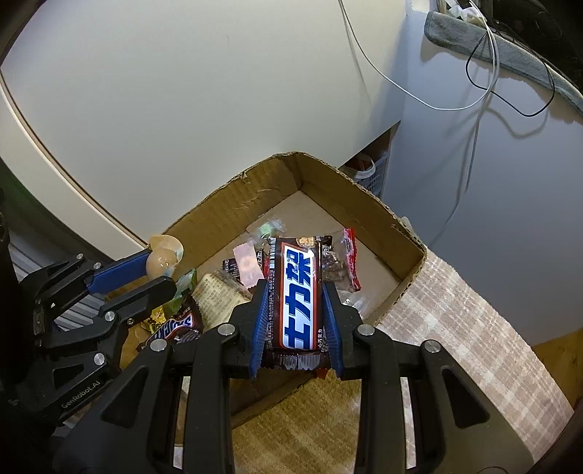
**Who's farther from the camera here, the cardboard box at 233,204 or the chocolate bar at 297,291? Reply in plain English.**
The cardboard box, by depth.

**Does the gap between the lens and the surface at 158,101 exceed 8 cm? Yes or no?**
yes

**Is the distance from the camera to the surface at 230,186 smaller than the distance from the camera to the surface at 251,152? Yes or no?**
yes

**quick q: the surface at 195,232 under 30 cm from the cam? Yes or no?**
yes

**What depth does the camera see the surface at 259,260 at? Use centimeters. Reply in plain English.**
It's roughly 21.0 cm from the lens.

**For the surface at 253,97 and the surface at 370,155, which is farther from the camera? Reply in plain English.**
The surface at 370,155 is deeper.

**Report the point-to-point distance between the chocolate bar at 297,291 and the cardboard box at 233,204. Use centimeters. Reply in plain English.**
14.2 cm

